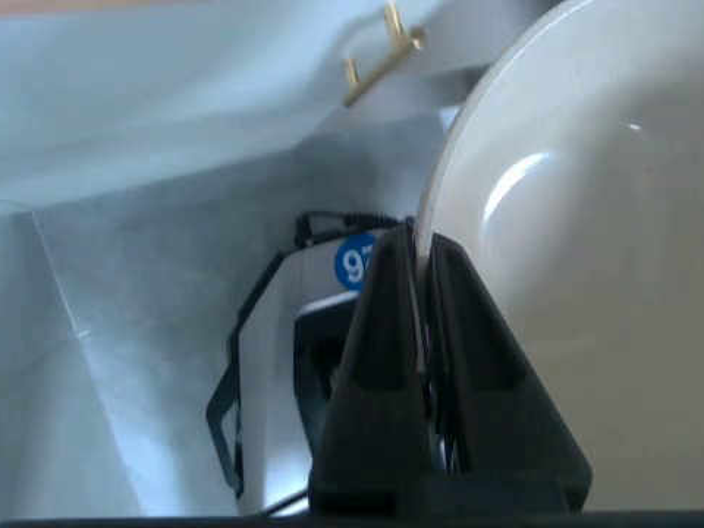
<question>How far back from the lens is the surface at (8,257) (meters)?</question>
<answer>About 0.675 meters from the camera.</answer>
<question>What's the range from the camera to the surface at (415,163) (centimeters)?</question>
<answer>The depth is 103.9 centimeters.</answer>
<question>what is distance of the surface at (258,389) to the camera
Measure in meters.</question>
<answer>I'd say 0.724 meters.</answer>
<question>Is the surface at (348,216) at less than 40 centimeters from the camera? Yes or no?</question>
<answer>no</answer>
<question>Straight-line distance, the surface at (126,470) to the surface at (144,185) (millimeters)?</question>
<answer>About 521 millimeters, straight-line.</answer>
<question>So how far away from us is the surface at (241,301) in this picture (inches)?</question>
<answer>The depth is 37.0 inches.</answer>
